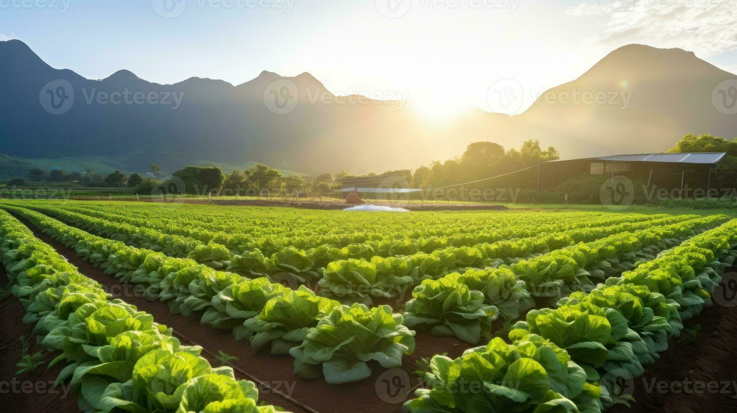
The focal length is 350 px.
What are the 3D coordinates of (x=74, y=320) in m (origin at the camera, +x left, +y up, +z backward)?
(3.16, -1.23, -3.71)

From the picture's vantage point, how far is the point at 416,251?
9320 millimetres

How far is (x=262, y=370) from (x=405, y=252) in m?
5.62

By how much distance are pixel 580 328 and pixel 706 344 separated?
11.0 feet

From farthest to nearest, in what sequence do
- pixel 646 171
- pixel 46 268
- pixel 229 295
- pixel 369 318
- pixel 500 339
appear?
pixel 646 171 > pixel 46 268 > pixel 229 295 > pixel 369 318 > pixel 500 339

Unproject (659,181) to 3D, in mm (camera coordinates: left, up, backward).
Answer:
(-38686, 3336, -45969)

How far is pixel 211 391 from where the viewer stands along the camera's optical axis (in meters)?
2.34

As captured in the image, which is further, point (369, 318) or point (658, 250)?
point (658, 250)

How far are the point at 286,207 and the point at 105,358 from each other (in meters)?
42.3

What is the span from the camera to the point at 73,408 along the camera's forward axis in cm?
328

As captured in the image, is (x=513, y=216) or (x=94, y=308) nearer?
(x=94, y=308)

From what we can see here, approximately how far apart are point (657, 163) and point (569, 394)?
56.5m

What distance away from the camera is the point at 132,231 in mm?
13688

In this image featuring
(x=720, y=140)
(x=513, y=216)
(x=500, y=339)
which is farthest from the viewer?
(x=720, y=140)

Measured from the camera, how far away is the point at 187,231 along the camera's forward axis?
1424 cm

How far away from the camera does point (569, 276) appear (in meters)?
6.53

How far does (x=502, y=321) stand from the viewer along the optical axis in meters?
5.38

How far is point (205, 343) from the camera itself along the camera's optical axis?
194 inches

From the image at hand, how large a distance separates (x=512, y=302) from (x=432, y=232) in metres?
7.61

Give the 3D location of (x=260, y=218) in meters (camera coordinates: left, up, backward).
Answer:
(7.10, -0.79, -22.73)

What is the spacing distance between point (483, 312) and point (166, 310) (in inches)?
214

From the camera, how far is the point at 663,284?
5.22 meters

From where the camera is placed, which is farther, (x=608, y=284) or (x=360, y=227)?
(x=360, y=227)
